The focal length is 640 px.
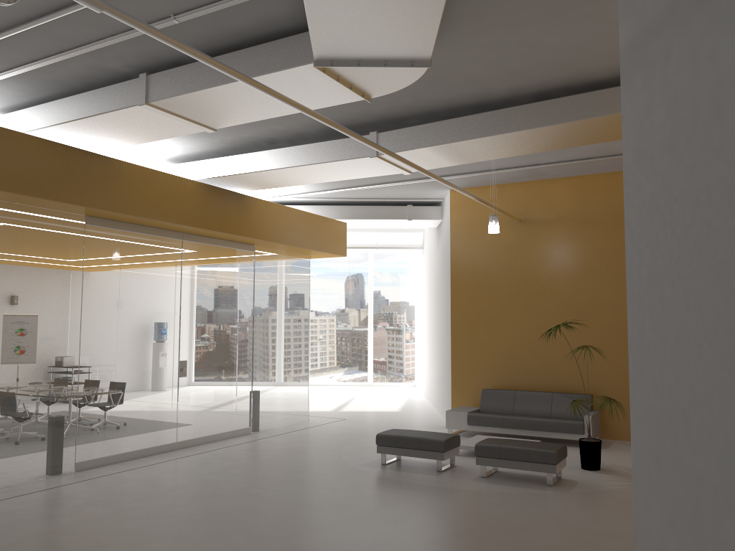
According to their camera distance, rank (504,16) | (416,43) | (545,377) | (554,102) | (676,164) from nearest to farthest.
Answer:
1. (676,164)
2. (416,43)
3. (504,16)
4. (554,102)
5. (545,377)

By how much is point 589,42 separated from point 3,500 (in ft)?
24.6

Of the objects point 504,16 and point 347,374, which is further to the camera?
point 347,374

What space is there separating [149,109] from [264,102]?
1.22 m

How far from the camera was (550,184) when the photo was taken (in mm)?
11352

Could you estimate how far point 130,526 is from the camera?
19.2 feet

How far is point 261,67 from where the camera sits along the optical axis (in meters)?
5.76

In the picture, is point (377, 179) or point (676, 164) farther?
point (377, 179)

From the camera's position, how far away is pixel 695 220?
3.22 meters

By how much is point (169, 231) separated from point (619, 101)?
6.43 metres

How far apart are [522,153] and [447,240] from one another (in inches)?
182

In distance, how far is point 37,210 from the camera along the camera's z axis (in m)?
7.74

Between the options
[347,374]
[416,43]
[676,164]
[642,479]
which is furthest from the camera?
[347,374]

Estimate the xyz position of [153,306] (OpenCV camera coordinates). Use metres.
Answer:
(-3.11, 0.45, 9.26)

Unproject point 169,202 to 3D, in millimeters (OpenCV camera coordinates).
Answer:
(-2774, -1022, 8929)

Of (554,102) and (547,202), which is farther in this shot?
(547,202)

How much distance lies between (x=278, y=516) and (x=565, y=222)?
291 inches

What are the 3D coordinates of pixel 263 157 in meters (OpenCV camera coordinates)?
(-1.48, -1.67, 9.00)

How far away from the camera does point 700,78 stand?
3182mm

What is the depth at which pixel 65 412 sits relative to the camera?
26.1 feet

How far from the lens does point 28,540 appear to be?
17.9 ft

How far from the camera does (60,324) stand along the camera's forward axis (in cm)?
795

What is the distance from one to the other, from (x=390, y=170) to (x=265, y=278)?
375 cm
